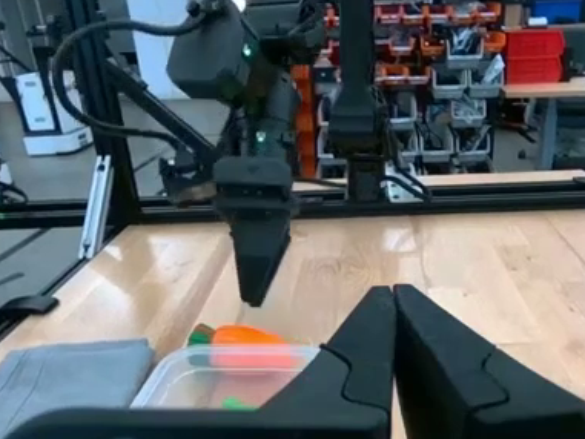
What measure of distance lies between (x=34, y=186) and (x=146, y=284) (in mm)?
3169

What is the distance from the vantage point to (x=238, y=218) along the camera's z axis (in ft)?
1.245

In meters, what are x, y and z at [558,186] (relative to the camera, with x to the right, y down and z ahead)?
(0.388, -0.048, 0.691)

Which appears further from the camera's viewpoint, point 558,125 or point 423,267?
point 558,125

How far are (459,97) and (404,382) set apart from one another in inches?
82.58

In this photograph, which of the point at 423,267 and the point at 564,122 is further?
the point at 564,122

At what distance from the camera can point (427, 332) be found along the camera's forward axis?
3.09 inches

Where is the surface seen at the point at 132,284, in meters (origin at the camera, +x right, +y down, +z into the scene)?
(-0.180, 0.074, 0.586)

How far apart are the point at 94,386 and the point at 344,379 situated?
395 mm

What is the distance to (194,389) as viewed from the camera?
0.383 meters

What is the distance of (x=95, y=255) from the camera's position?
673mm

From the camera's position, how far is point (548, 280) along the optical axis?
50.0 cm

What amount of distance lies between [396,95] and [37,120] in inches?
113.13

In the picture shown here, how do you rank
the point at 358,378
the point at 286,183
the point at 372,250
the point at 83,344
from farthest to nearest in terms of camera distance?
the point at 372,250 > the point at 83,344 > the point at 286,183 > the point at 358,378

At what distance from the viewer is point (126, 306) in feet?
1.782

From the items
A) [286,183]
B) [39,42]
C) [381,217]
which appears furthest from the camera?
[39,42]

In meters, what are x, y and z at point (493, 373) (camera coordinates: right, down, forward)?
(0.027, 0.020, 0.063)

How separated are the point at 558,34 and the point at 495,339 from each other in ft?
7.099

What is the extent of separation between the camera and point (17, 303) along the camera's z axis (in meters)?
0.559

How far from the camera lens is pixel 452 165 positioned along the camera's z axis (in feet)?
7.184

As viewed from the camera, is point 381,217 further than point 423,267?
Yes

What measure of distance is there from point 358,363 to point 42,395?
40.6 centimetres

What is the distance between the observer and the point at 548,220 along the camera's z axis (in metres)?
0.637
